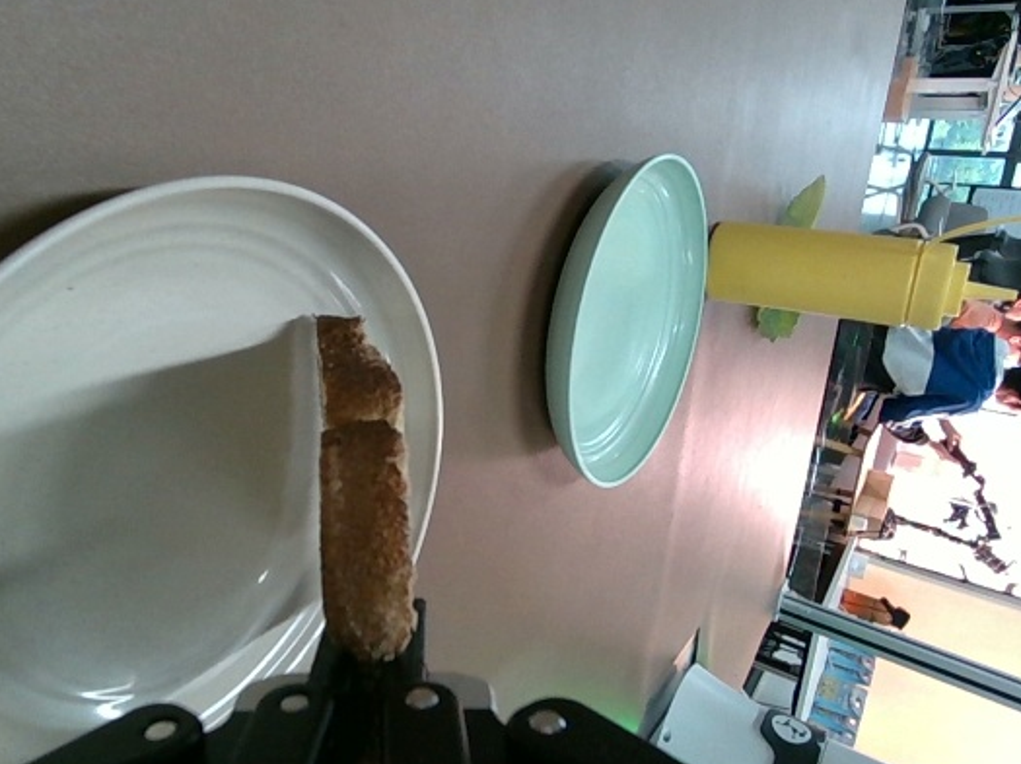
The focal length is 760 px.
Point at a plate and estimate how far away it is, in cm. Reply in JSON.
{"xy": [625, 319], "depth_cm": 48.5}
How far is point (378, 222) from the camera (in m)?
0.280
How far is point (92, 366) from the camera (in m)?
0.189
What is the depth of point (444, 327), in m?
0.327
